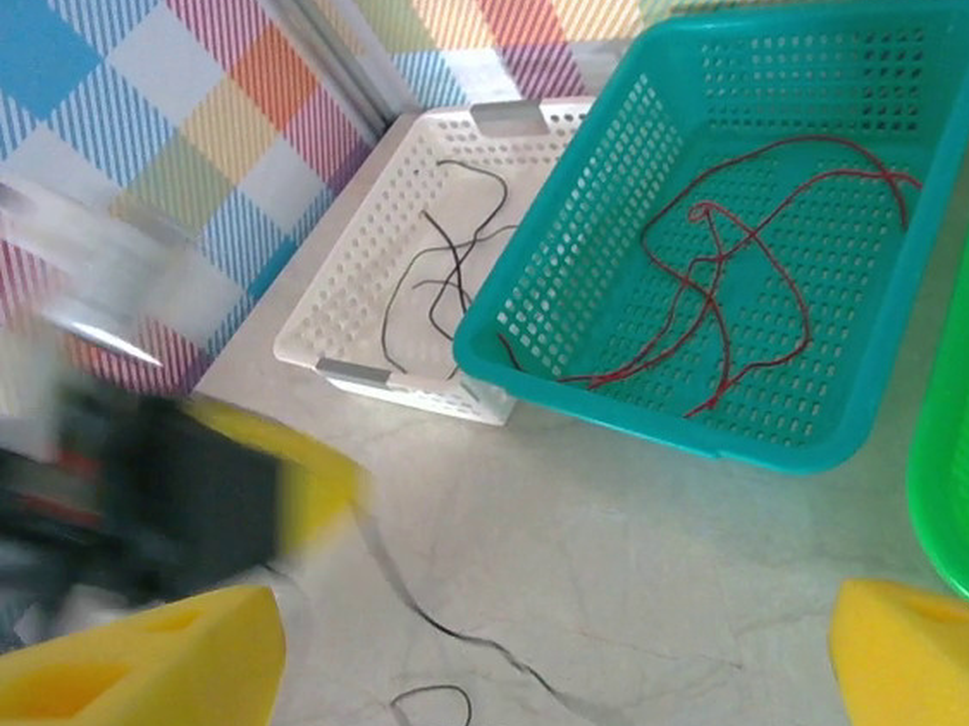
How big is the gap between the gripper tips and the teal basket @ [568, 224]?
440 mm
how far do the fingers have to go forward to get to the green basket @ [938, 482]
178 mm
L/R offset to the green basket @ [938, 482] from the tips?
right by 174 mm
